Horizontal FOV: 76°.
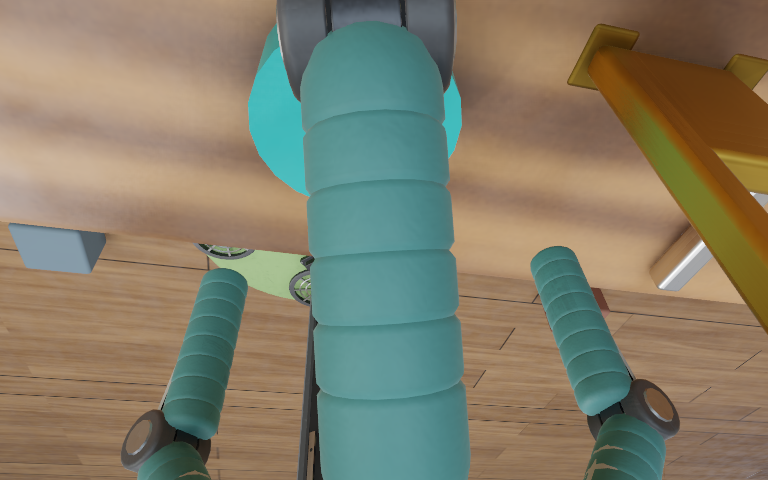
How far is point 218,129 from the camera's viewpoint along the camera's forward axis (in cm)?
19.4

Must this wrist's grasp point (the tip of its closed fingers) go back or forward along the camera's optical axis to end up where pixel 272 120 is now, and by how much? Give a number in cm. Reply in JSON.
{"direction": "forward", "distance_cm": 2.8}

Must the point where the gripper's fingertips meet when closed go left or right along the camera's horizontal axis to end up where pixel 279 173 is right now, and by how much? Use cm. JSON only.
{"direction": "left", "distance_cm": 3.7}

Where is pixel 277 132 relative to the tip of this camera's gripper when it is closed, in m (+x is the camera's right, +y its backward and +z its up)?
(-0.035, -0.031, 0.024)

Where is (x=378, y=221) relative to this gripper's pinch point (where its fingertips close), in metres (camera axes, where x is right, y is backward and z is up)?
(0.000, 0.092, -0.010)

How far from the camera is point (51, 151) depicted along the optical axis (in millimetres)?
198

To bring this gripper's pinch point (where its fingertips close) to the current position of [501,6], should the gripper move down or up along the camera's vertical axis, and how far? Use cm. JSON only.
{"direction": "up", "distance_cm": 6.6}

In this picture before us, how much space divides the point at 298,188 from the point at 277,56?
0.164ft

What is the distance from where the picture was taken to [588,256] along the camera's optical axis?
257 mm

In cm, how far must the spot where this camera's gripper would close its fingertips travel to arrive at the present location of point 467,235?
11.8

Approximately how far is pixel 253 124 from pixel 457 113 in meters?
0.07

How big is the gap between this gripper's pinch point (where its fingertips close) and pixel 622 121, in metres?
0.08

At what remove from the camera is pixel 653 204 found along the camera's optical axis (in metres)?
0.23

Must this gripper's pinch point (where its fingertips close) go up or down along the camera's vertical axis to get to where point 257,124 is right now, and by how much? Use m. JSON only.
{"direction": "up", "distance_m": 0.026}

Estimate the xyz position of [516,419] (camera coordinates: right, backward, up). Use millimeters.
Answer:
(591, -2209, -801)

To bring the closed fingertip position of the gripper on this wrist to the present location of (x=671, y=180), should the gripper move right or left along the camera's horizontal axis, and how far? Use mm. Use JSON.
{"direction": "right", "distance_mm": 77}

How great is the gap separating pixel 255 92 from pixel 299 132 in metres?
0.02

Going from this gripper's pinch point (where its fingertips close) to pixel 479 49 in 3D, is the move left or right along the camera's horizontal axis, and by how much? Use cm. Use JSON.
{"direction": "right", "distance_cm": 3.4}

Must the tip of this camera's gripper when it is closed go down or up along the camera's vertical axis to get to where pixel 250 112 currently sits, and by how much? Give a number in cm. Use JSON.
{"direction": "up", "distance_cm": 2.9}

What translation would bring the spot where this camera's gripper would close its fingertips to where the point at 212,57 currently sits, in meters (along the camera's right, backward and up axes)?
(-0.060, -0.041, 0.052)
